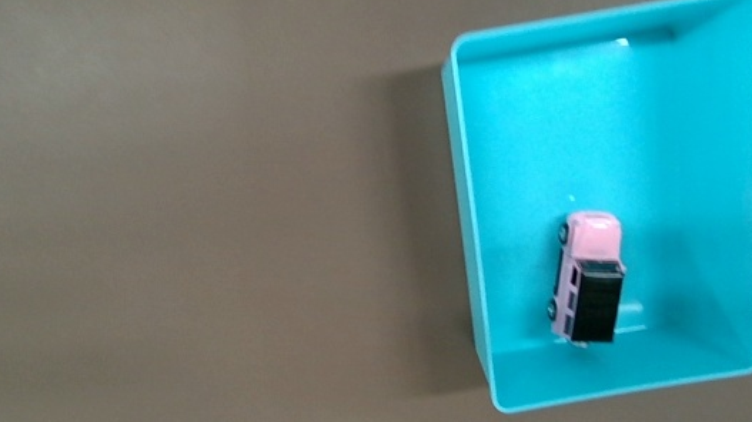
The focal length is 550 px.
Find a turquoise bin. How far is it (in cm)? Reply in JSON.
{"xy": [625, 111], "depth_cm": 53.2}
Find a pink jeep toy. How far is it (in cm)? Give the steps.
Pixel: (591, 268)
Opposite edges: (579, 341), (598, 211)
Apparent span = sqrt((598 - 579)^2 + (341 - 211)^2) = 131 px
Real span: about 12.8 cm
Depth = focal length * real span / apparent span = 550 * 12.8 / 131 = 53.7 cm
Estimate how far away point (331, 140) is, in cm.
53.7
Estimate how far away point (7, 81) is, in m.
0.527
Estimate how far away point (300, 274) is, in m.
0.563
